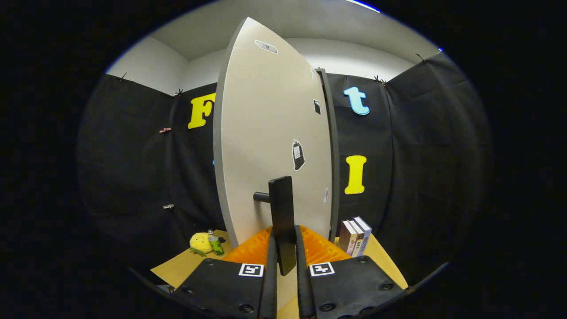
From where this photo was taken, how far away is the yellow plush toy at (200, 243)? Use centimetres. A rough figure will do.

57

Is the surface at (375, 228) out past 58 centimetres from the camera? Reply YES or NO.

YES

How far does the surface at (394, 177) lie from the point of view of this shot? Use centimetres. A rough figure will do.

85

